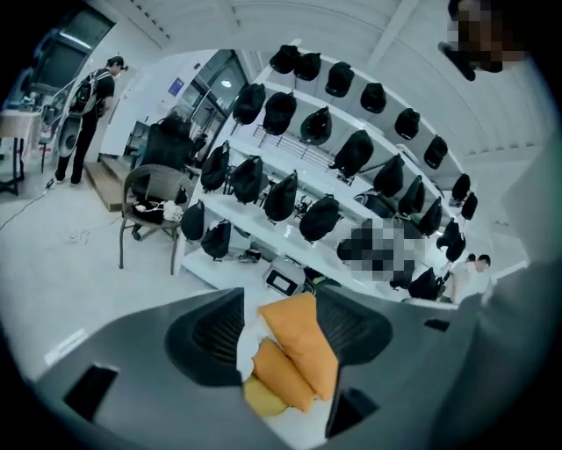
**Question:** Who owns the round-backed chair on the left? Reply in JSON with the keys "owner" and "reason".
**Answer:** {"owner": null, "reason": "The photo doesn't show who owns the chair."}

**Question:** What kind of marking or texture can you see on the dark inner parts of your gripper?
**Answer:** The dark inner parts of the gripper have a ribbed texture of parallel ridges.

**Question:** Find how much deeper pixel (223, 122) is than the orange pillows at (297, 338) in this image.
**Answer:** 355.5 centimetres

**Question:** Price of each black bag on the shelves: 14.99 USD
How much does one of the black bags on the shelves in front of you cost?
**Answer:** Each black bag on the shelves costs 14.99 USD.

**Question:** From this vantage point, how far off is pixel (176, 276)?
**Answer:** 77.6 centimetres

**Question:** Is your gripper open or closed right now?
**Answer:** It's open.

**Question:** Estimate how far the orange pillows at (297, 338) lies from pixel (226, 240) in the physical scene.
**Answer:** 59.3 centimetres

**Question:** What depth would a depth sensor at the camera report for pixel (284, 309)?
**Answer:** 62.0 centimetres

